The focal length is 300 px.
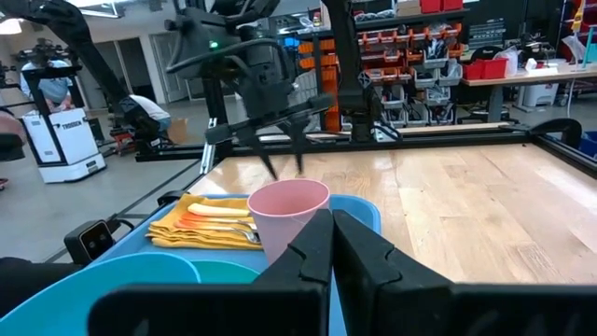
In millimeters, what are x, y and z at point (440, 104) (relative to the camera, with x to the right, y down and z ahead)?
(1032, -481, 2202)

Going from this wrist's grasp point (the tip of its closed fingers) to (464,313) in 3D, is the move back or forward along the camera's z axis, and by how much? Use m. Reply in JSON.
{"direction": "back", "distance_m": 0.075}

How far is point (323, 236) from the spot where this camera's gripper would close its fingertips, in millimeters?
30

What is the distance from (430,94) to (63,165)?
3719 millimetres

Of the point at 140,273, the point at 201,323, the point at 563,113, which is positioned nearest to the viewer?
the point at 201,323

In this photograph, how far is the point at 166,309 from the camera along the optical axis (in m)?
0.03

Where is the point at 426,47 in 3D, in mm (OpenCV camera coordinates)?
(904, -874, 2139)

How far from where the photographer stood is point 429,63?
2.11m

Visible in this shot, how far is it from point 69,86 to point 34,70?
44.7 cm

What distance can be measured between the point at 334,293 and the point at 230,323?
302 mm

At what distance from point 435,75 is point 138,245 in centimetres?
224.0

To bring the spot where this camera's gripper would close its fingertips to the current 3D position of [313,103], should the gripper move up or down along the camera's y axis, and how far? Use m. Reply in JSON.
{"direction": "up", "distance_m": 0.106}

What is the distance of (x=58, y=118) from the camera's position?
3147 mm

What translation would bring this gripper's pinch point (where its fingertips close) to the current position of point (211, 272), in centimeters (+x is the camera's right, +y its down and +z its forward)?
(-10.7, 9.3, 21.6)

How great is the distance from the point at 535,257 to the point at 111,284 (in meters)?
0.44

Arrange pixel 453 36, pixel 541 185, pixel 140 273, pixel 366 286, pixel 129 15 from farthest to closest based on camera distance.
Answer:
1. pixel 129 15
2. pixel 453 36
3. pixel 541 185
4. pixel 140 273
5. pixel 366 286

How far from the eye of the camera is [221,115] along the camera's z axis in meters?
0.78

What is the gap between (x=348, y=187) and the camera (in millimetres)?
559

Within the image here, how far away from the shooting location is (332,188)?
1.845 feet

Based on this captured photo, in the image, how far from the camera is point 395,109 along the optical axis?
2398 millimetres

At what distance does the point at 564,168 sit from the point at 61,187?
407.8cm

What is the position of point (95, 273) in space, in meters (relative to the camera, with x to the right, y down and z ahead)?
(-0.181, 0.092, 0.264)

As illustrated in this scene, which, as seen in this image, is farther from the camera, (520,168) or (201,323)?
(520,168)

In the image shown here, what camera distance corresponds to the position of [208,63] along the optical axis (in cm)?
34.0

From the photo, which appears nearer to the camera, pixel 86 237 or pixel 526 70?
pixel 86 237

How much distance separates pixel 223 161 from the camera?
2.576 ft

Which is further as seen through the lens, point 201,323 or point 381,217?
point 381,217
